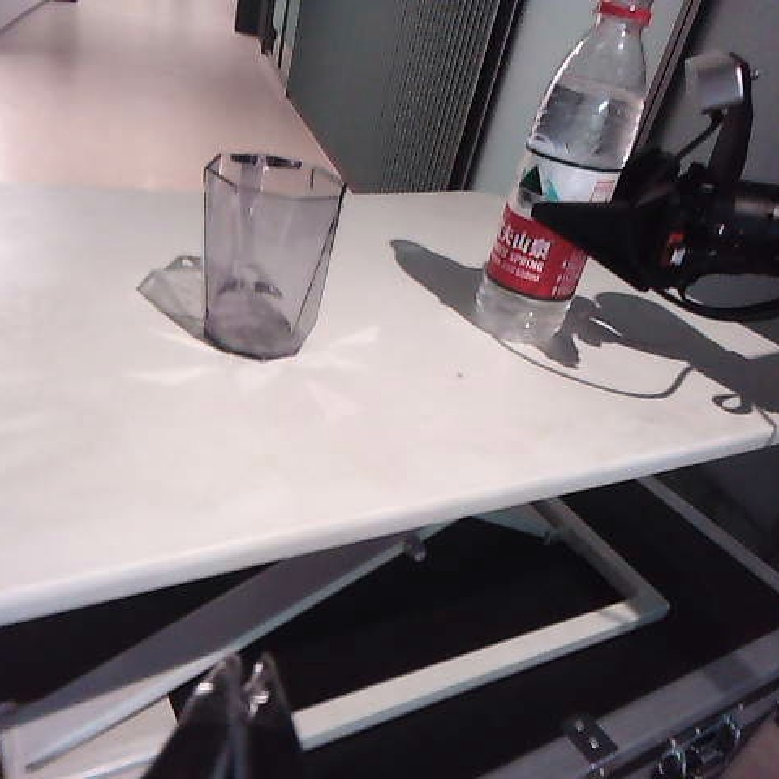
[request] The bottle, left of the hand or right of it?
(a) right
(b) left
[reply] (a) right
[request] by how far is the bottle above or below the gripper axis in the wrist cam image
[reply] up: 0.004 m
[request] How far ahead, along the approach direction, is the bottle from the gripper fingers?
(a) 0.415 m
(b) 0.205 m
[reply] (a) 0.415 m
